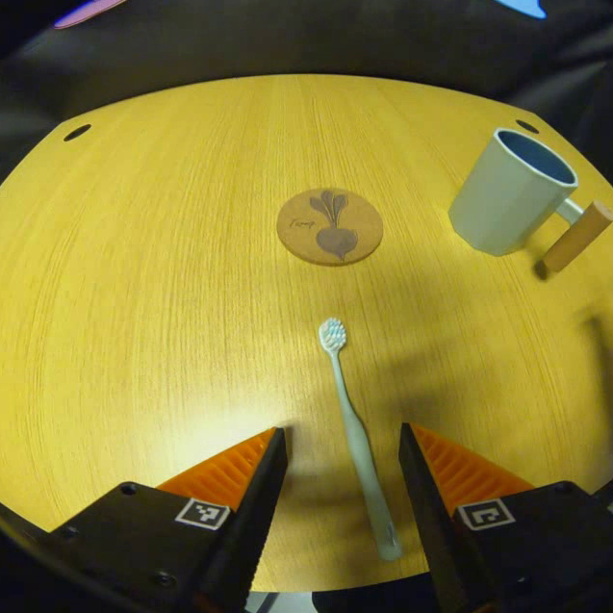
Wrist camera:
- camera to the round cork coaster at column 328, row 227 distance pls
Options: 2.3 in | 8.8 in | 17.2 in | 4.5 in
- 8.8 in
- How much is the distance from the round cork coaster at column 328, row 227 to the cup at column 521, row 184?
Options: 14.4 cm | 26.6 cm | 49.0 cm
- 14.4 cm
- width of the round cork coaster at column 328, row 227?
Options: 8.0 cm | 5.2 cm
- 8.0 cm
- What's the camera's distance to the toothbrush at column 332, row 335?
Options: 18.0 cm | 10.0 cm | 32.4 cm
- 18.0 cm
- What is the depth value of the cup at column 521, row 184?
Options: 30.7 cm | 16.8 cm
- 16.8 cm
